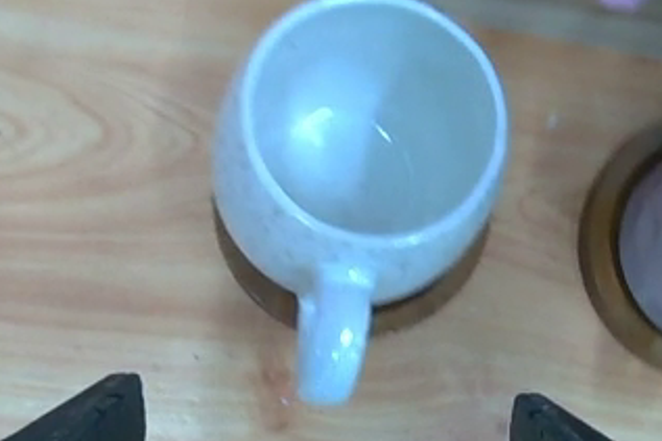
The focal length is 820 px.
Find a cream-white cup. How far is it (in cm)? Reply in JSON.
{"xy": [360, 145], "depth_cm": 31.8}
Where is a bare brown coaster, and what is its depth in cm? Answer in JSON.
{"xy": [652, 145], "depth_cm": 33.4}
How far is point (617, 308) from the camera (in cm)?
32.5
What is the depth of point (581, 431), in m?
0.120
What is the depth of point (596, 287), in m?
0.326
